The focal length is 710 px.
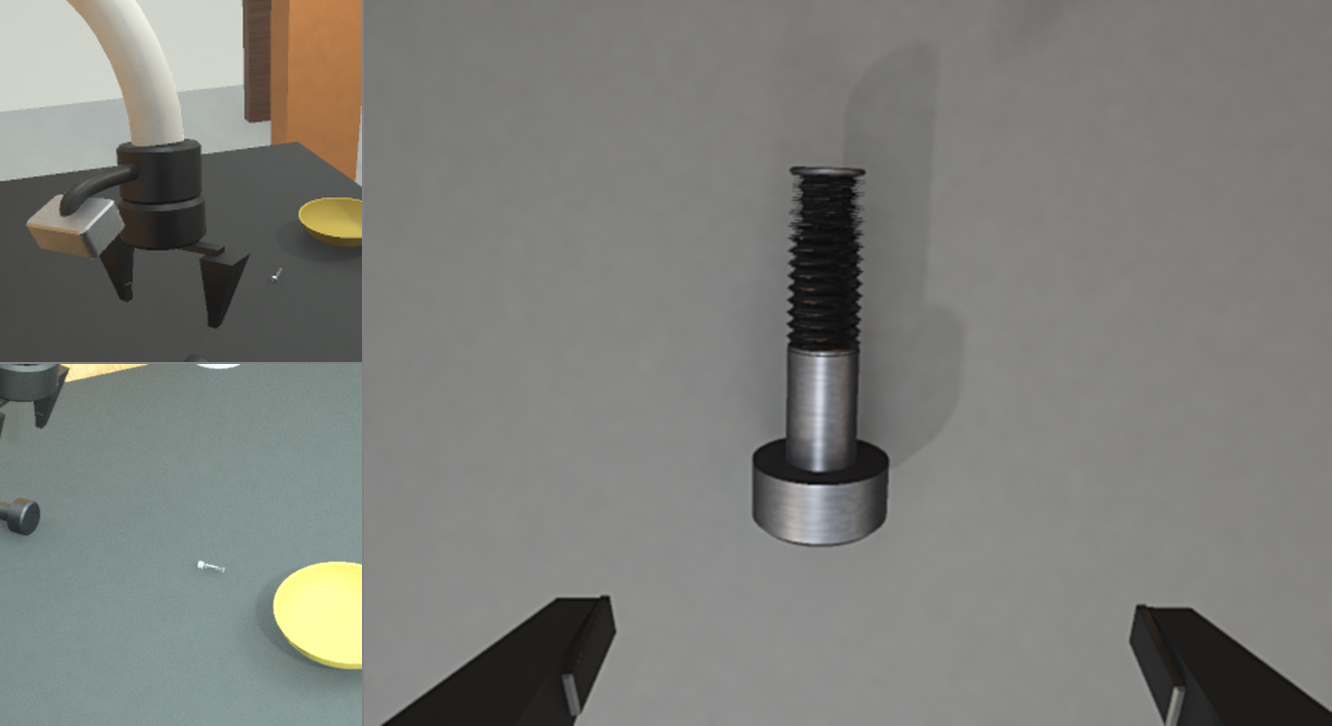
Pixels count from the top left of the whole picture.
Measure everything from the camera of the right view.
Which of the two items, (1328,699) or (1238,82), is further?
(1328,699)

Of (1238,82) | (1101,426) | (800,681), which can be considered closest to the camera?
(1238,82)

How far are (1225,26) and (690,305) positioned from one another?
0.159m

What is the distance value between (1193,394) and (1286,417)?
2.6cm

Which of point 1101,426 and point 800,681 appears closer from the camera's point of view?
point 1101,426

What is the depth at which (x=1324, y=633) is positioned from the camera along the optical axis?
0.693ft

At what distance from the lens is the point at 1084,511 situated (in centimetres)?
21.2

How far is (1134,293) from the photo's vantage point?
0.195 m

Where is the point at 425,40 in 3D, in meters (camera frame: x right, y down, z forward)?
(-0.120, -0.092, 0.203)

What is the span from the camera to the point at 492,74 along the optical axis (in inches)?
7.99

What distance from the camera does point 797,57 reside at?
192 mm

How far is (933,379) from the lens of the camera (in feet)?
0.682

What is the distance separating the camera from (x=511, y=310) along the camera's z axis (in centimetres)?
22.0

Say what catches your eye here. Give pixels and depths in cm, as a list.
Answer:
- bolt (822,382): 18.2 cm

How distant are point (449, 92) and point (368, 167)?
0.035 metres

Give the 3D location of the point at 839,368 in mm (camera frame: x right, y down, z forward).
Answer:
(-2, 1, 183)

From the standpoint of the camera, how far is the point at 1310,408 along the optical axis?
0.196 meters

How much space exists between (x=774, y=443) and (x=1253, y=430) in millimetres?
135
